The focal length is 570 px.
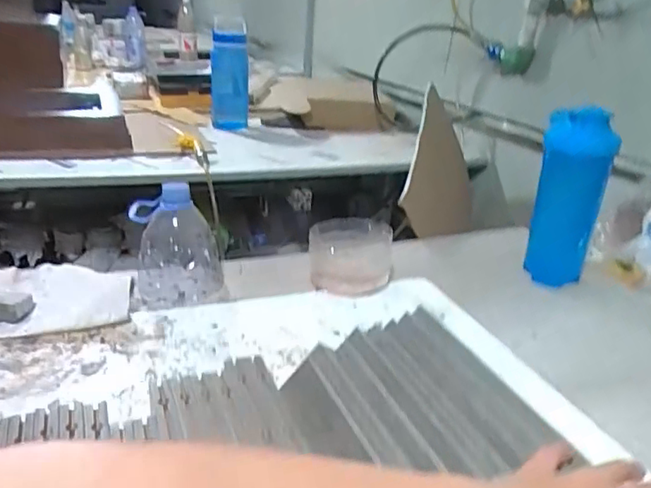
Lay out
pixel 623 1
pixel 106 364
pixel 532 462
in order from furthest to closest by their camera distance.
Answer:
pixel 623 1
pixel 106 364
pixel 532 462

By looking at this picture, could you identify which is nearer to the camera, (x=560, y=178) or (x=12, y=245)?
(x=560, y=178)

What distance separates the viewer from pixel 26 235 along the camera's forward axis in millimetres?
1873

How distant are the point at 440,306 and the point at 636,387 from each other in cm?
21.6

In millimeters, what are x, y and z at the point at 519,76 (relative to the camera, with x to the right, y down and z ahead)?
(430, -372, 1270)

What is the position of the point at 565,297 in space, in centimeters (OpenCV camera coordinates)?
(31.1, 6.9, 74.4)

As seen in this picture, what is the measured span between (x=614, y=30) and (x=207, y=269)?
874 mm

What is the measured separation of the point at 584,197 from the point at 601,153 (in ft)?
0.192

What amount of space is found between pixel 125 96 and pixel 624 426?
2.198 meters

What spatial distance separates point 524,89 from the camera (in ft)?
4.262

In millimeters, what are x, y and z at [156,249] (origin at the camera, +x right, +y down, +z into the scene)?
(-206, 7, 681)

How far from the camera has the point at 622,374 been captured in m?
0.595

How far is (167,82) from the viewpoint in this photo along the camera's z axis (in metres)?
2.151

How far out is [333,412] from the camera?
41.6 centimetres

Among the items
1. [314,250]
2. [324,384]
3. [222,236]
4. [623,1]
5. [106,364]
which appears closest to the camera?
[324,384]

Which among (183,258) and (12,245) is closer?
(183,258)

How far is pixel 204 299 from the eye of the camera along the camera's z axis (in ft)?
2.224

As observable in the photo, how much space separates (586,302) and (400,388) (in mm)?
395

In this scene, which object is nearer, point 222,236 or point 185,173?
point 185,173

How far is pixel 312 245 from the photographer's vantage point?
0.768m

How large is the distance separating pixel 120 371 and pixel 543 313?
490 millimetres

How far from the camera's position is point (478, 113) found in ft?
4.598

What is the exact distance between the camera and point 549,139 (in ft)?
2.372
